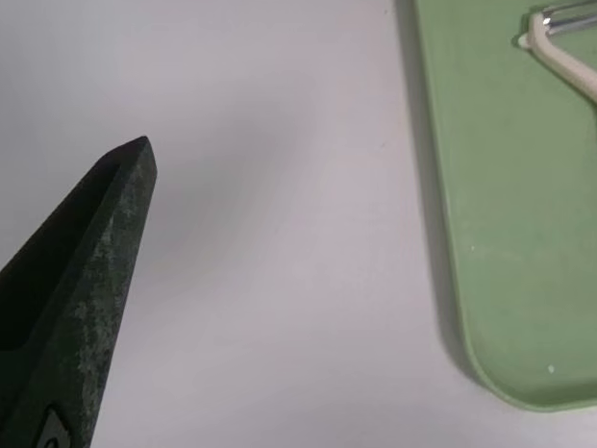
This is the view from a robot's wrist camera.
The picture puts the point at [274, 27] at a depth of 276 mm.
The picture puts the point at [313, 311] at a depth of 269 mm.
The picture puts the point at [186, 94] at a depth of 275 mm.
